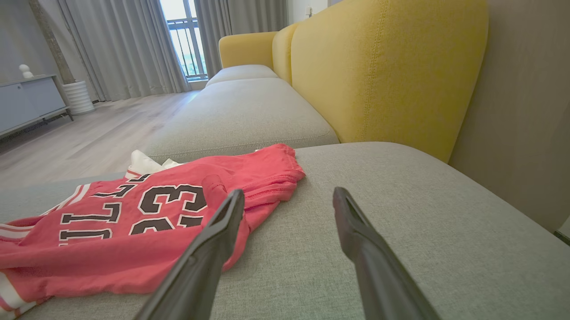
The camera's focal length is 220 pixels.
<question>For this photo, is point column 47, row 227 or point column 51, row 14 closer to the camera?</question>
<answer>point column 47, row 227</answer>
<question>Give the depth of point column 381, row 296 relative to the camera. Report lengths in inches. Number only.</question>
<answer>2.4</answer>
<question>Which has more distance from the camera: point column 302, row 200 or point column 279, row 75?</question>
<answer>point column 279, row 75</answer>
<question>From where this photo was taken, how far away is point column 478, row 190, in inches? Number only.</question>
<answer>12.0</answer>
